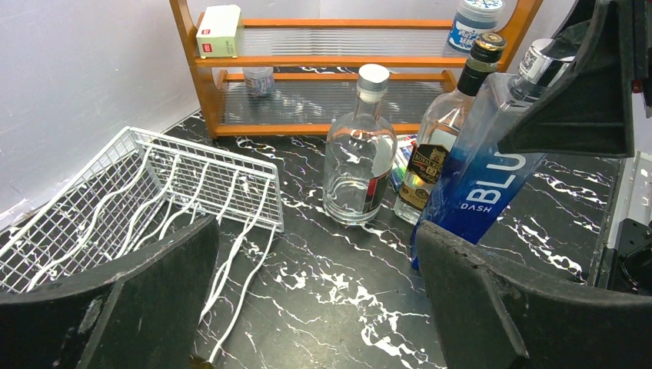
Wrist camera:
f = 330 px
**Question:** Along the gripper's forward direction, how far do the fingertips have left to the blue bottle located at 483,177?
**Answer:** The gripper's remaining advance to be level with the blue bottle located at 483,177 is 5.0 in.

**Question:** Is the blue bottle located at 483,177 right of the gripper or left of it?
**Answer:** Horizontally, the blue bottle located at 483,177 is offset from the gripper to the right.

